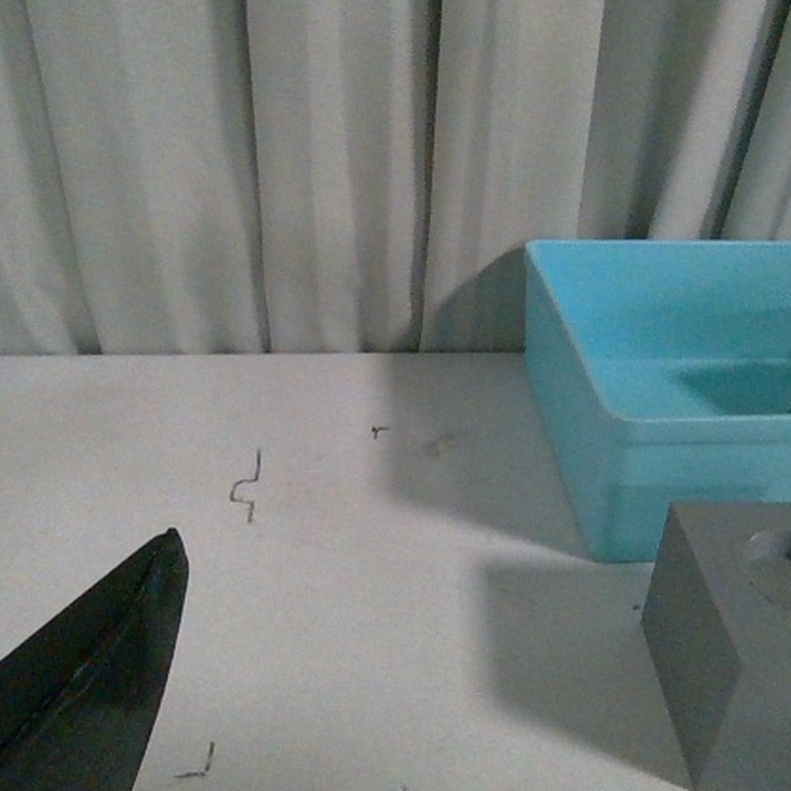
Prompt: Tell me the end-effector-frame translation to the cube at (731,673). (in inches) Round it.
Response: Go 4 inches to the right, 6 inches down and 4 inches forward.

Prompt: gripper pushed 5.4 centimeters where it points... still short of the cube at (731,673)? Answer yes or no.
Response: yes

